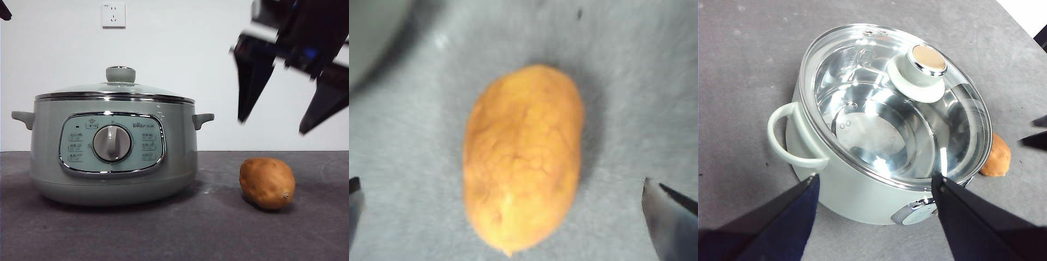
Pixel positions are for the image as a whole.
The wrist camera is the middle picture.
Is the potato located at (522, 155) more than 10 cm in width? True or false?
false

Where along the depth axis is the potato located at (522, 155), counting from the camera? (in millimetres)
178

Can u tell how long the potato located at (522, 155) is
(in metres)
0.09

